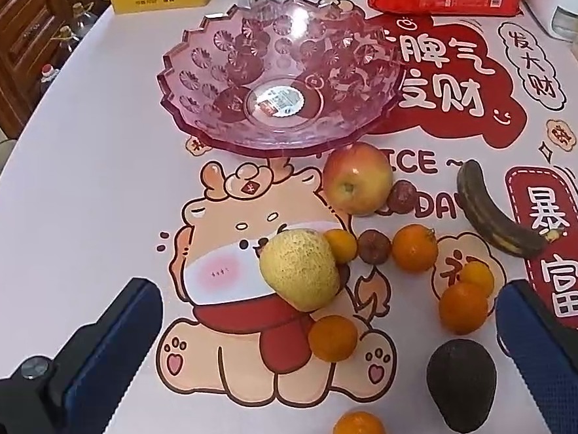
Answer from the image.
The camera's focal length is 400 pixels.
If a crop mistakenly cut the dark banana at (497, 214) out of the photo, which half was removed, left or right? Answer in JSON.
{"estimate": "right"}
If you're looking at the dark avocado at (461, 384) in the image and want to look at the yellow pear at (299, 269) next, which way do you shift your gaze, right or left? Answer in JSON.
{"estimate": "left"}
With left and right reversed by mistake, which of the yellow pear at (299, 269) or the dark banana at (497, 214) would be picked as 'the one on the right'? Answer in JSON.
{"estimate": "the yellow pear"}
Looking through the back of a transparency of this image, is the dark avocado at (461, 384) on the left or right of the red apple at (358, 181)? Answer in JSON.
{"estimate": "left"}
Reading the photo row by row from the bottom, which of the yellow pear at (299, 269) or the dark avocado at (461, 384) would you reach first? Answer in JSON.
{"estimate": "the dark avocado"}
